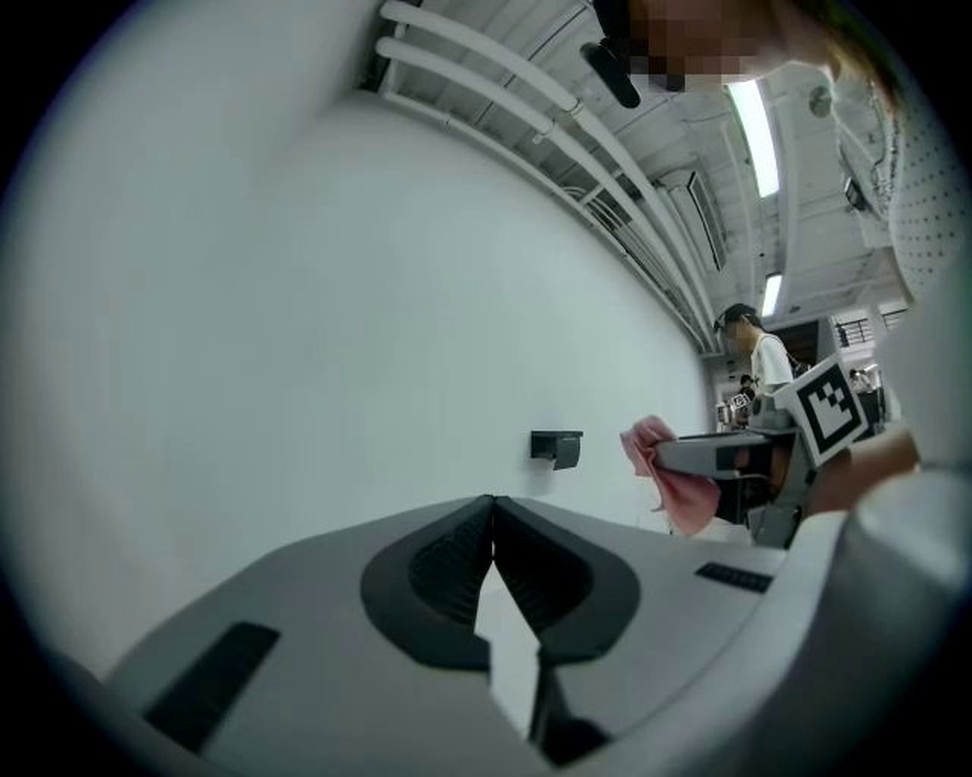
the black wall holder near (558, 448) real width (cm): 18
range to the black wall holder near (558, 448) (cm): 73
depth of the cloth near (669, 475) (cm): 17
